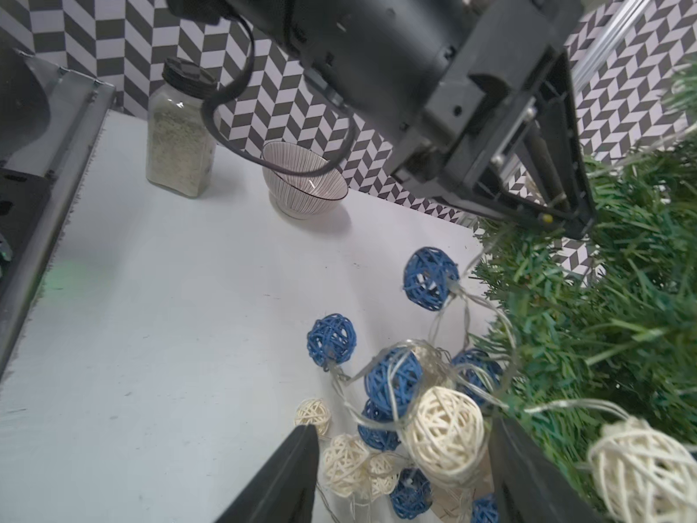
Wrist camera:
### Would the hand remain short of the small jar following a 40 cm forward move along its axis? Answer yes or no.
no

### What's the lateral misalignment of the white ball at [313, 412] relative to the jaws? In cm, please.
left 5.7 cm

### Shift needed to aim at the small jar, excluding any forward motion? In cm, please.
left 20.8 cm, up 6.2 cm

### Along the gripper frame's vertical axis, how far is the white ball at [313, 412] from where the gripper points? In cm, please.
down 13.4 cm

